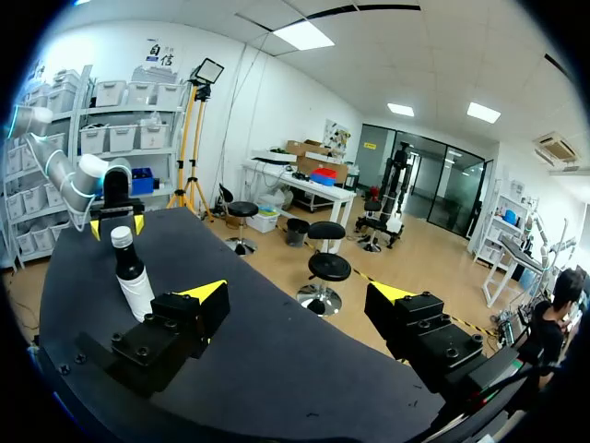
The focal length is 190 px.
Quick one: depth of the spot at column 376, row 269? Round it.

212 cm.

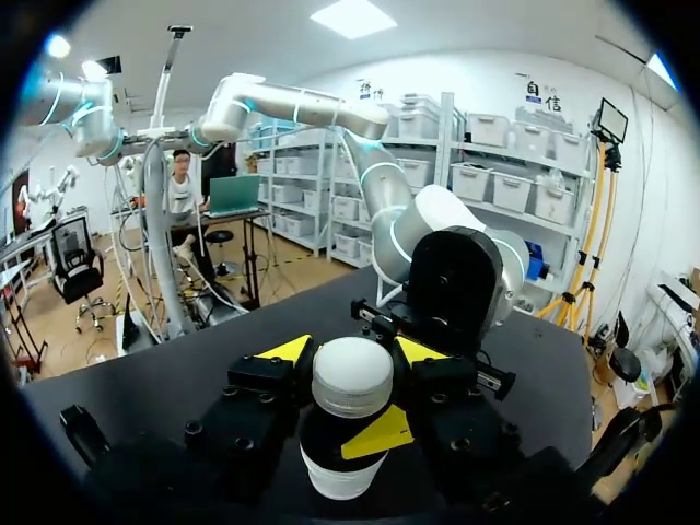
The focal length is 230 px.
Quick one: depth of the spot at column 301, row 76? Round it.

278 cm.

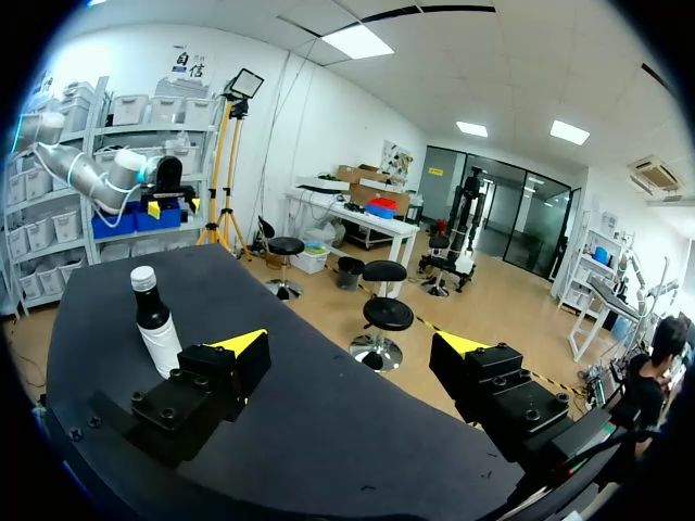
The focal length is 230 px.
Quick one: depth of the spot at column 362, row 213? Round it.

217 cm.

